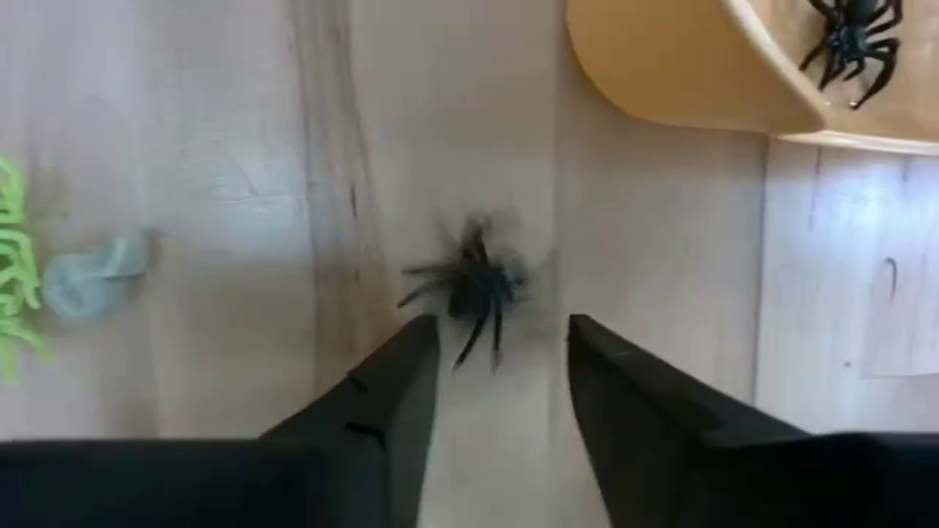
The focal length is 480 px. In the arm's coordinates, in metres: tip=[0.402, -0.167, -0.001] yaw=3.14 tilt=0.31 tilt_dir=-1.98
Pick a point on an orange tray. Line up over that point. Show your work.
Orange tray: pixel (704, 66)
Where the gripper would land: (512, 338)
Error right in the image ≈ 0.013 m
Error up in the image ≈ 0.046 m
Image right, in the arm's axes = (cos(yaw), sin(yaw)) = (cos(3.14), sin(3.14)) = (-1.000, 0.002)
Image up, in the arm's axes = (-sin(yaw), cos(yaw)) = (-0.002, -1.000)
Move = error right × image right + error up × image up = 0.013 × (-1.000, 0.002) + 0.046 × (-0.002, -1.000) = (-0.013, -0.046) m
Target = tip + move = (0.402, -0.167) + (-0.013, -0.046) = (0.389, -0.213) m
Distance to move = √((-0.013)² + (-0.046)²) = 0.048 m
Lined up before moving (within 0.02 m)? 0.048 ≥ 0.02, so no
